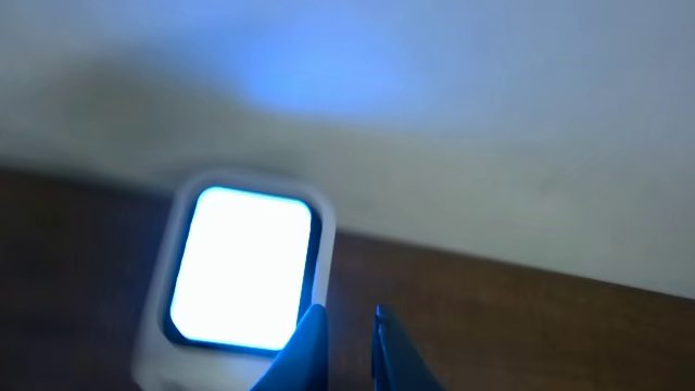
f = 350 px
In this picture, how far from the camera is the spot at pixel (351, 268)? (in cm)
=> About 27.9 cm
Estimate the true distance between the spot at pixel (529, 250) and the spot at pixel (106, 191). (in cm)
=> About 34.9 cm
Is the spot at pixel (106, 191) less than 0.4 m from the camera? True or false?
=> True
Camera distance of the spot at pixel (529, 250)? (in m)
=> About 0.287 m
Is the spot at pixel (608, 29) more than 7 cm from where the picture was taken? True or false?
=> True
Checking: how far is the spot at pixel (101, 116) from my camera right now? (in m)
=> About 0.238 m
